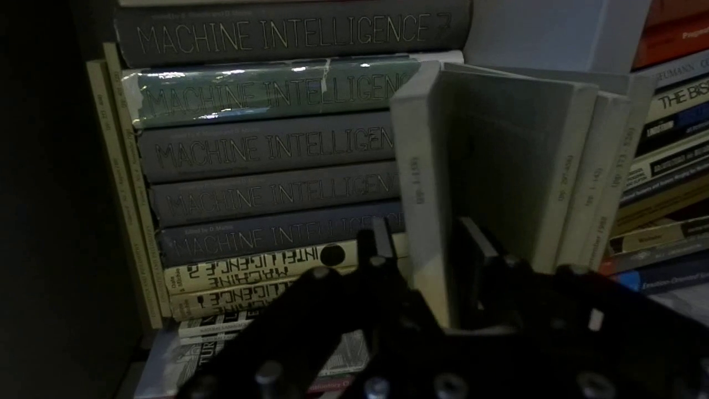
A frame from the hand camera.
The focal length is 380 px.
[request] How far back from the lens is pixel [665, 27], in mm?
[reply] around 330 mm
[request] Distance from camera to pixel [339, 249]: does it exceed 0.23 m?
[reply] yes
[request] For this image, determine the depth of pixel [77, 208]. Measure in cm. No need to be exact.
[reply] around 39 cm
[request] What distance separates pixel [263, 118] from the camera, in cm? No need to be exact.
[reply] around 30 cm
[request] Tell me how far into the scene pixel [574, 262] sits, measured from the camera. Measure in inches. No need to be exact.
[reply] around 7 in
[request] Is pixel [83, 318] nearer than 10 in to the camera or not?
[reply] no
